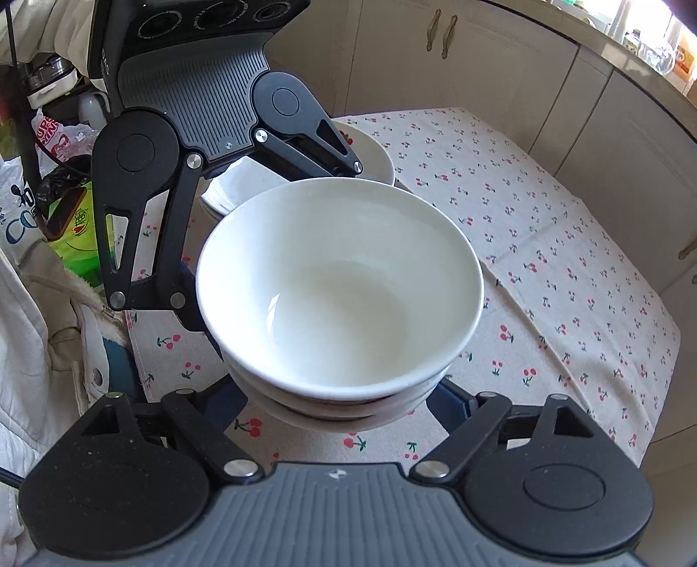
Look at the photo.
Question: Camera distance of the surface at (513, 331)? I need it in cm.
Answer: The depth at the surface at (513, 331) is 24.8 centimetres.

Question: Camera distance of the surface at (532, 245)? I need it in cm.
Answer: The depth at the surface at (532, 245) is 31.1 centimetres.

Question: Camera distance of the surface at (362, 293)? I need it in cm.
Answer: The depth at the surface at (362, 293) is 15.5 centimetres.

